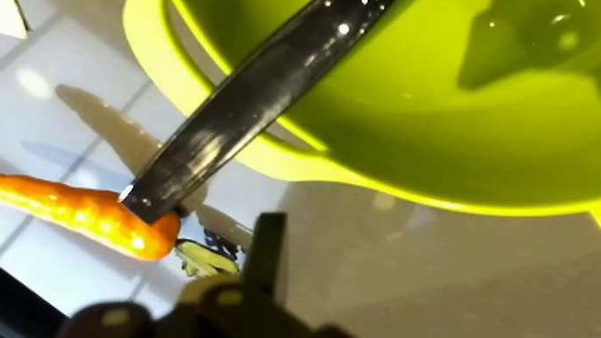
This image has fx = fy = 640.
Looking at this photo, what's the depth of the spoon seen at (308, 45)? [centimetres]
18.3 centimetres.

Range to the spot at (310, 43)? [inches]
7.2 inches.

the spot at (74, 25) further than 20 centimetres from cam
Yep.

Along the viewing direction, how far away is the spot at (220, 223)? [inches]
17.6 inches.

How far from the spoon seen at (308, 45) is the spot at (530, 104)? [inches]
3.6 inches.

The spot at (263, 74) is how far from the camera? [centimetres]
18.5 centimetres.

